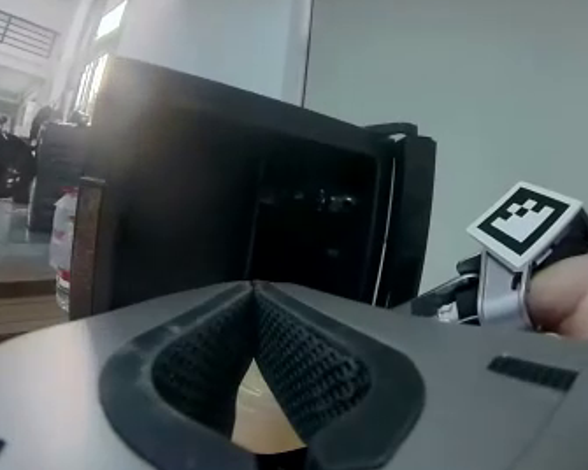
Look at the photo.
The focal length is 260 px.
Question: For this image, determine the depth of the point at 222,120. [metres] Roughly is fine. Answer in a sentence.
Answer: From the viewpoint of this photo, the point at 222,120 is 0.24 metres away.

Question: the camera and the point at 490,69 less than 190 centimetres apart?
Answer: Yes

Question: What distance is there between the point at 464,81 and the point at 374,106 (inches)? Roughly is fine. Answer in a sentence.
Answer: The distance of the point at 464,81 from the point at 374,106 is about 19 inches.

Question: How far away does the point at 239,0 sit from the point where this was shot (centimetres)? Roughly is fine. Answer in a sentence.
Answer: In camera coordinates, the point at 239,0 has a depth of 139 centimetres.

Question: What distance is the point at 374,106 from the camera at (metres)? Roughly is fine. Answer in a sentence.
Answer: The point at 374,106 sits 1.33 metres from the camera.

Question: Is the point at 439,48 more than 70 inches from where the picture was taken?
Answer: No

